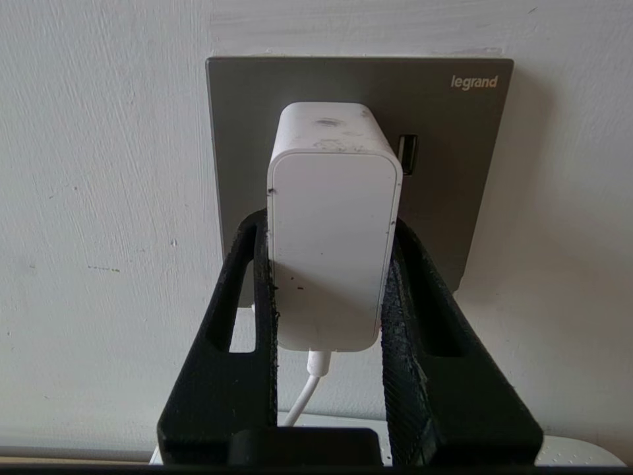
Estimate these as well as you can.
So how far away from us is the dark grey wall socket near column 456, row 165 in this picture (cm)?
The dark grey wall socket near column 456, row 165 sits about 14.0 cm away.
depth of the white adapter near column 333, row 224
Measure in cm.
10.1 cm or so.
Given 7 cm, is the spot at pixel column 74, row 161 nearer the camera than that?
no
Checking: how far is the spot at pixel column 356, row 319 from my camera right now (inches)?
Depth: 4.5 in.
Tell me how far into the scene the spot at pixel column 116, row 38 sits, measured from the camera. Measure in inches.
Maybe 5.0 in.
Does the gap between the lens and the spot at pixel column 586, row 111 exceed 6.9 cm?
yes
